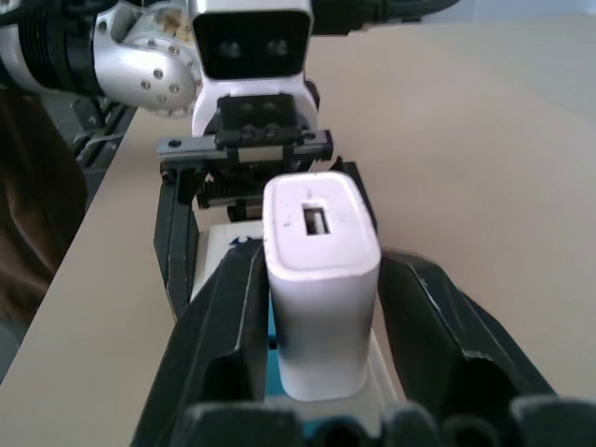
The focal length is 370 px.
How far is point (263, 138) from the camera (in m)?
0.152
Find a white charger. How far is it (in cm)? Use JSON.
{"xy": [319, 237], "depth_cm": 8.3}
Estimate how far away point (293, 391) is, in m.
0.093
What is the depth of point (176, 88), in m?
0.234
